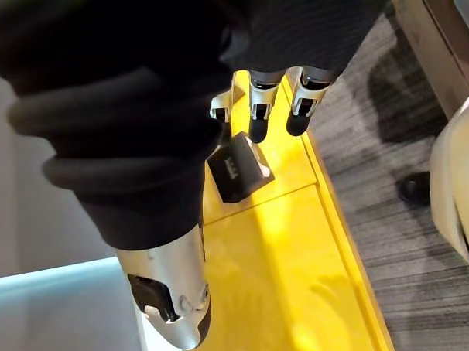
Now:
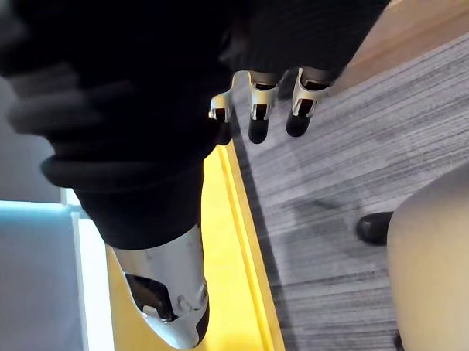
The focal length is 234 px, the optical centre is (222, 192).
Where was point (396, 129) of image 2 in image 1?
out of view
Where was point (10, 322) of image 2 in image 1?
out of view
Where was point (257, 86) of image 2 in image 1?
on the gripper
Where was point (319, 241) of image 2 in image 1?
[460, 337]
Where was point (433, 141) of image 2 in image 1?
out of view
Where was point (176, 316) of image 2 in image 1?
on the gripper
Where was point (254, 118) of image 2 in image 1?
on the gripper
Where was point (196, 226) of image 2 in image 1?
on the gripper
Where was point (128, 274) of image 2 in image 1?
on the gripper
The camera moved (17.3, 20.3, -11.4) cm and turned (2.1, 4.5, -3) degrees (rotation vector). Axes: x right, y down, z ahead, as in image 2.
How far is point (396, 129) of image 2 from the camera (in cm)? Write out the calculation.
In image 1: out of view, so can't triangulate
Depth ≈ 52.1 cm
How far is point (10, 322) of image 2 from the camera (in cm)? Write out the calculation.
In image 1: out of view, so can't triangulate
Depth ≈ 71.1 cm
